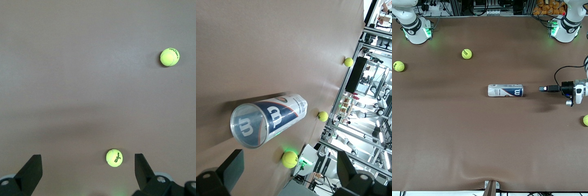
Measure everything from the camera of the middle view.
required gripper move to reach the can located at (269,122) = Left 4.2 centimetres, up 1.6 centimetres and forward 9.6 centimetres
